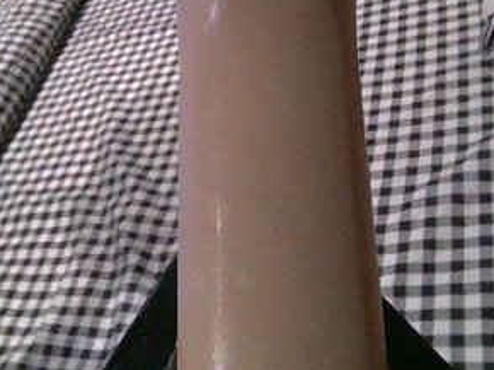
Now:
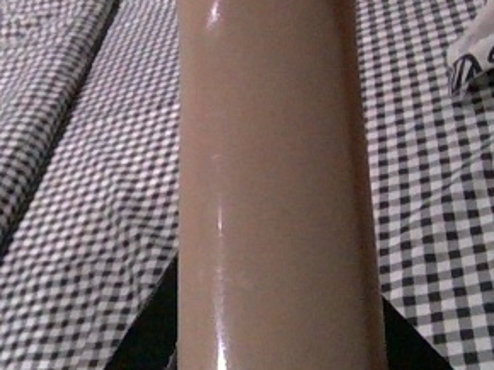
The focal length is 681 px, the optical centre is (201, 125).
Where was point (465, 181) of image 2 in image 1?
[482, 159]
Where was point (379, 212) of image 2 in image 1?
[381, 182]
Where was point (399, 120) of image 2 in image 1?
[419, 74]
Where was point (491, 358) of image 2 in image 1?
out of view
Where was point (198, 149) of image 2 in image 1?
moved
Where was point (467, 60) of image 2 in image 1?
out of view
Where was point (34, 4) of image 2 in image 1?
out of view
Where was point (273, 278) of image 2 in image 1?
moved
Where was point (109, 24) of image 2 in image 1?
out of view
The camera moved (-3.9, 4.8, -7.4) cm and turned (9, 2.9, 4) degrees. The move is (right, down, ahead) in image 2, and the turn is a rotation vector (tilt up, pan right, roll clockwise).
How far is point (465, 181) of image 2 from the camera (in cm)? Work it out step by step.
Same point in image 1: (482, 159)
Lens distortion: small
Without the rotation = (482, 159) rotated by (-9, -2.9, -4) degrees = (452, 247)
Disparity in y = 247 - 181 = 66 px
Pixels from centre = 247 - 125 = 122 px
Depth = (focal length * move down - pixels from centre * move ahead) / disparity = (681 * 4.8 - 122 * (-7.4)) / 66 = (3268.8 - (-902.8)) / 66 = 4171.6 / 66 = 63.2 cm
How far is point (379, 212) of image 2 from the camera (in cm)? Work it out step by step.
Same point in image 1: (381, 182)
Lens distortion: small
Without the rotation = (381, 182) rotated by (-9, -2.9, -4) degrees = (356, 279)
Disparity in y = 279 - 212 = 67 px
Pixels from centre = 279 - 125 = 154 px
Depth = (focal length * move down - pixels from centre * move ahead) / disparity = (681 * 4.8 - 154 * (-7.4)) / 67 = (3268.8 - (-1139.6)) / 67 = 4408.4 / 67 = 65.8 cm
